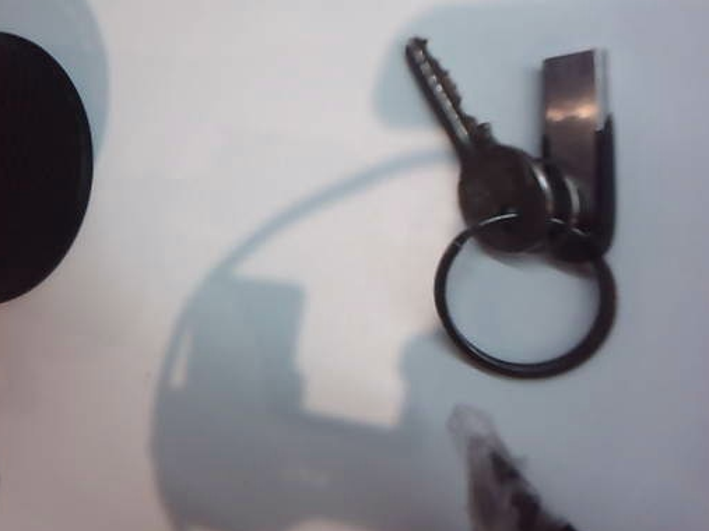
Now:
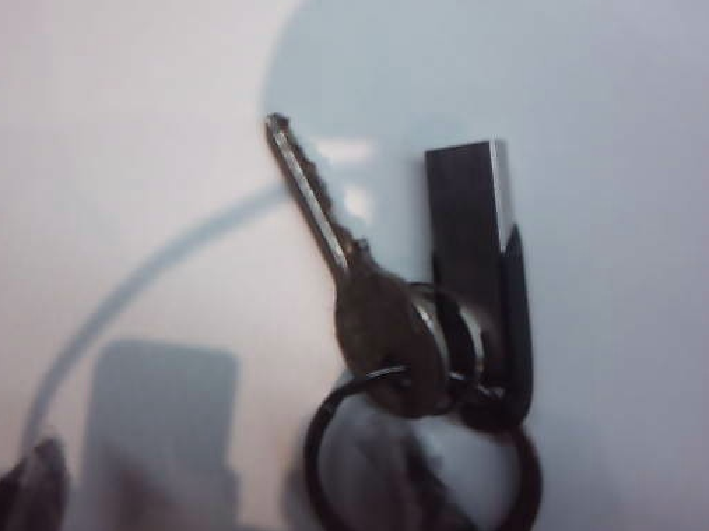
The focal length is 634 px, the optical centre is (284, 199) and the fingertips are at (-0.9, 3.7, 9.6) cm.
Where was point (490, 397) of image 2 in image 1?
[581, 236]
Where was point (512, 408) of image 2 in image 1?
[597, 244]
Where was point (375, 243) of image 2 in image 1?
[496, 128]
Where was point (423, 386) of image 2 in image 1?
[530, 226]
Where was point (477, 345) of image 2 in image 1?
[574, 200]
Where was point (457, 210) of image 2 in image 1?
[566, 103]
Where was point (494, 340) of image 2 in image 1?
[587, 197]
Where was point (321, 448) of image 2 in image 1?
[448, 273]
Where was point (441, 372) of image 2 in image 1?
[545, 215]
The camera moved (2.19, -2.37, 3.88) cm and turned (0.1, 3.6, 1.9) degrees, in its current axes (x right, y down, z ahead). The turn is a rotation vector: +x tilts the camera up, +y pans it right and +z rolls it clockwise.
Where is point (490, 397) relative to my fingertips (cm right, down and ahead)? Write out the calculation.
Match in image 1: (581, 236)
Lens distortion: small
Without the rotation = (581, 236) rotated by (-0.1, -3.6, -1.9) degrees = (535, 227)
Parallax in y = 227 - 397 = -170 px
Pixels from centre = 227 - 199 = 28 px
Depth = (focal length * move down - pixels from centre * move ahead) / parallax = (634 * (-2.37) - 28 * 3.88) / (-170) = (-1502.58 - 108.64) / (-170) = -1611.22 / (-170) = 9.5 cm
Right of the camera = (x - centre x) * depth / focal length = (490 - 284) * 9.5 / 634 = 3.1 cm
Down from the camera = (y - centre y) * depth / focal length = (397 - 199) * 9.5 / 634 = 3.0 cm
Offset = (right, down, depth) - fingertips = (3.1, 3.0, 9.5) - (-0.9, 3.7, 9.6) = (4.0, -0.7, -0.1) cm
Would closing now pinch that exact spot? maybe
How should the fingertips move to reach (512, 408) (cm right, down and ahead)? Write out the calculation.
Match in image 1: (597, 244)
Lens distortion: small
Without the rotation = (597, 244) rotated by (-0.1, -3.6, -1.9) degrees = (550, 234)
Parallax in y = 234 - 408 = -174 px
Pixels from centre = 234 - 199 = 35 px
Depth = (focal length * move down - pixels from centre * move ahead) / parallax = (634 * (-2.37) - 35 * 3.88) / (-174) = (-1502.58 - 135.8) / (-174) = -1638.38 / (-174) = 9.4 cm
Right of the camera = (x - centre x) * depth / focal length = (512 - 284) * 9.4 / 634 = 3.4 cm
Down from the camera = (y - centre y) * depth / focal length = (408 - 199) * 9.4 / 634 = 3.1 cm
Offset = (right, down, depth) - fingertips = (3.4, 3.1, 9.4) - (-0.9, 3.7, 9.6) = (4.3, -0.6, -0.2) cm
Would closing now pinch that exact spot? maybe
